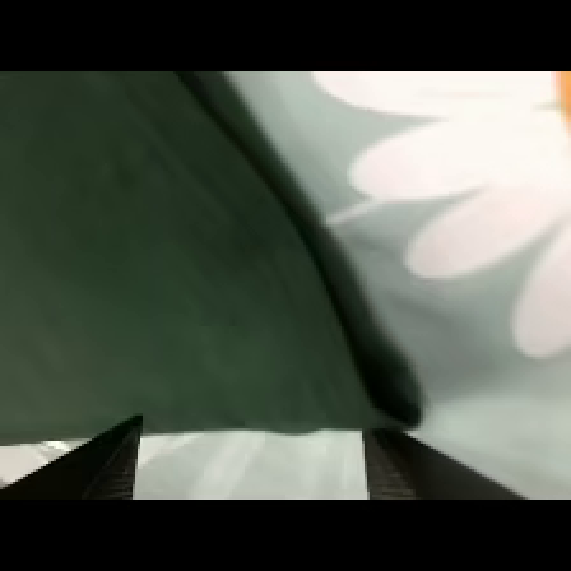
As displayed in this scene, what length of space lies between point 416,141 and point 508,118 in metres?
0.02

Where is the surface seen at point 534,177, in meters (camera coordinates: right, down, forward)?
(0.057, -0.028, 0.117)

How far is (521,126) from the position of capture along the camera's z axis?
111 mm

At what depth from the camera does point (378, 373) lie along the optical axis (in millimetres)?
177

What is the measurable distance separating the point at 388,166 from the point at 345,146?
0.01m

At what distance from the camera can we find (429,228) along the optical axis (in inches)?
5.31

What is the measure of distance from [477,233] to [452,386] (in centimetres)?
5.3

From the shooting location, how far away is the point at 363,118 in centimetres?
12.4

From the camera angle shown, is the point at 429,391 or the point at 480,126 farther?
the point at 429,391

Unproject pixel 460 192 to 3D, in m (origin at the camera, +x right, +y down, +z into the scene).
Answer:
(0.045, -0.027, 0.125)

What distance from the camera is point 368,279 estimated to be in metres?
0.15

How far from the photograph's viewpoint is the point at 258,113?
13.4 centimetres

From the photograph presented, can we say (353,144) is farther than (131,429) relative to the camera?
No

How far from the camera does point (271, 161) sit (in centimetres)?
14.2

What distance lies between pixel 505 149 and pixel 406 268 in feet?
0.13

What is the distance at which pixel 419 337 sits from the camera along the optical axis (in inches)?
6.27

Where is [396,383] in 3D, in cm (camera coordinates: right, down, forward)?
(4.5, 2.0, 17.6)

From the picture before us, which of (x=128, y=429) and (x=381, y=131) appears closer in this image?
(x=381, y=131)

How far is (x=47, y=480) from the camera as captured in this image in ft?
0.46

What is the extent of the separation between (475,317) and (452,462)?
0.04 m
